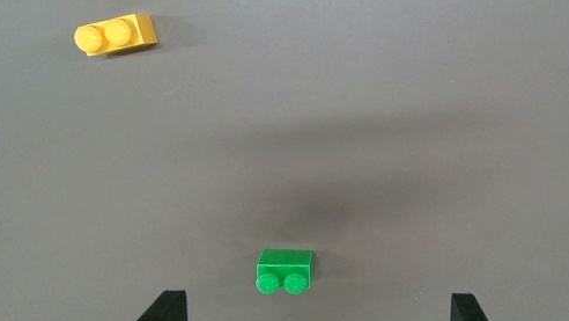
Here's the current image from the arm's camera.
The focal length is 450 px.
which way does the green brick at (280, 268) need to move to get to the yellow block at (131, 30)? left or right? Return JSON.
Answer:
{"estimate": "left"}
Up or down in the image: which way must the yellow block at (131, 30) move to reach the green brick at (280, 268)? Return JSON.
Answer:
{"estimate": "down"}
